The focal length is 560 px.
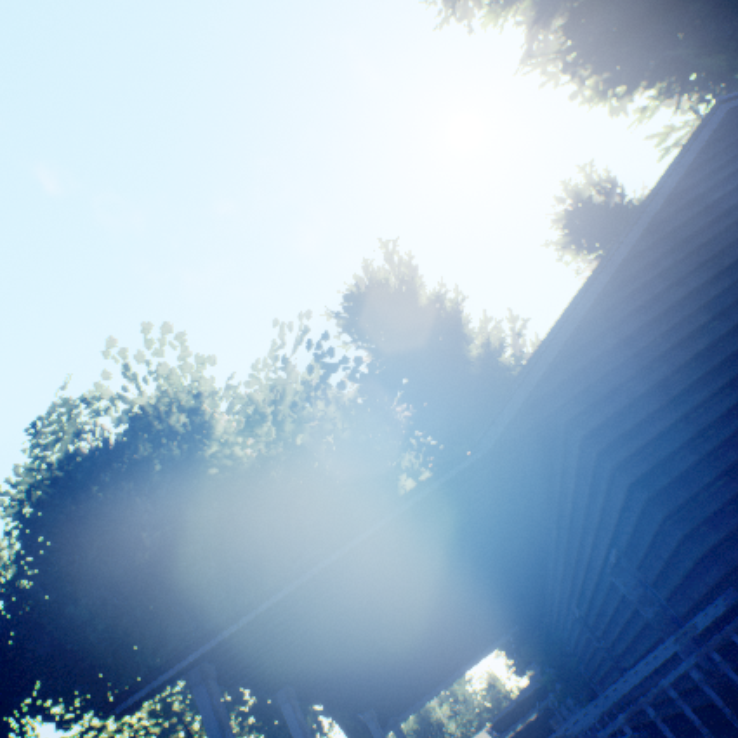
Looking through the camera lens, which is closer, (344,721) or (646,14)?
(646,14)

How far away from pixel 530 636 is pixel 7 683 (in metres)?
25.0

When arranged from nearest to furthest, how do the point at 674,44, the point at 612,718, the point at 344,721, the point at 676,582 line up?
1. the point at 676,582
2. the point at 674,44
3. the point at 612,718
4. the point at 344,721

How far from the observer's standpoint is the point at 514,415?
6185 millimetres

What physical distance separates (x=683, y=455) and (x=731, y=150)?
527 centimetres

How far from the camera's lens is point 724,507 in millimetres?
5562

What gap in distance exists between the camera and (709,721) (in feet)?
26.9

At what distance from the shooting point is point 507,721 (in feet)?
128

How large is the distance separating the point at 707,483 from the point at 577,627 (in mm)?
8748

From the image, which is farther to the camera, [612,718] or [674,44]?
[612,718]

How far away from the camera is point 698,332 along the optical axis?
6.72 meters

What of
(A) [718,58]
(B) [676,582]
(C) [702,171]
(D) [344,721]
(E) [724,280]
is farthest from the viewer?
(D) [344,721]

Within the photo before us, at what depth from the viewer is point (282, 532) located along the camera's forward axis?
24.5 meters

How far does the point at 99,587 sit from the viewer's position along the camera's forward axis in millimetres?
23110

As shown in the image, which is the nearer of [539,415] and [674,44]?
[539,415]

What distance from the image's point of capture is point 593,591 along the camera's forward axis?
9773 millimetres

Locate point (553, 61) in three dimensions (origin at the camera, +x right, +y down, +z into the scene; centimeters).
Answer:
(557, -926, 1656)

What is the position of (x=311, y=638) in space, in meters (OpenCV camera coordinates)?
(-0.73, 3.50, 7.26)

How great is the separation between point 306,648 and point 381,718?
7508 mm

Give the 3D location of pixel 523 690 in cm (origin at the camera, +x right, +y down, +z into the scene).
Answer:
(929, 1922, 3317)

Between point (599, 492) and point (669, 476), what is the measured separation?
1.06m

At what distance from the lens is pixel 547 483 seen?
8.28m

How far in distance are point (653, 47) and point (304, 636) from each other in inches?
638
